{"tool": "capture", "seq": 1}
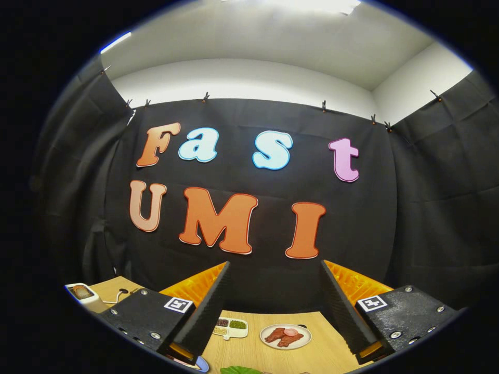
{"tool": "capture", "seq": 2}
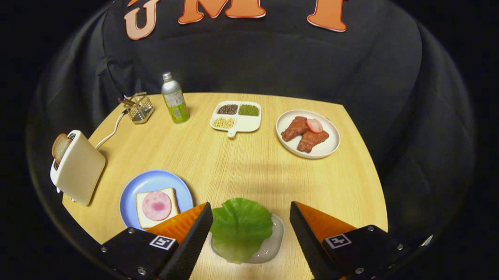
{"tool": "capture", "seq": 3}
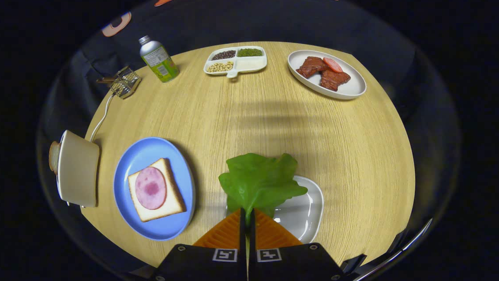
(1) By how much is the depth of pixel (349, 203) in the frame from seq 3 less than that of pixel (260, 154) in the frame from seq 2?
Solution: 239 millimeters
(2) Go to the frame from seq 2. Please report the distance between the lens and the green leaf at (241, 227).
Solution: about 246 millimeters
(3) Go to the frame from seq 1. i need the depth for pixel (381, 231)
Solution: about 680 millimeters
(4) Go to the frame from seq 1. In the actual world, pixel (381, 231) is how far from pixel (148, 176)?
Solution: about 1405 millimeters
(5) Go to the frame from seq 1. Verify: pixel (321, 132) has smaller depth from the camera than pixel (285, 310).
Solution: no
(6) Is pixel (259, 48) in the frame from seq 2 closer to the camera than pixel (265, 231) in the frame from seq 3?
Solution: no
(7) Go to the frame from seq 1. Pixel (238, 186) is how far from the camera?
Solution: about 822 millimeters
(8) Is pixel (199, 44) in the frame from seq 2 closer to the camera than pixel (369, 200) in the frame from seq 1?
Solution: yes
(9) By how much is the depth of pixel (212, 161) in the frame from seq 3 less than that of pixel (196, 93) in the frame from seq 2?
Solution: 442 millimeters
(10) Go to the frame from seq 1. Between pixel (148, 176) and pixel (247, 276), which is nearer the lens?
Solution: pixel (247, 276)
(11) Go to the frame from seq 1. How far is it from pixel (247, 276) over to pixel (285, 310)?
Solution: about 305 millimeters
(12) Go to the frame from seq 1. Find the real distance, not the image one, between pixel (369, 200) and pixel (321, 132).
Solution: about 507 millimeters
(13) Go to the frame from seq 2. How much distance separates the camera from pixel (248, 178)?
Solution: about 363 millimeters
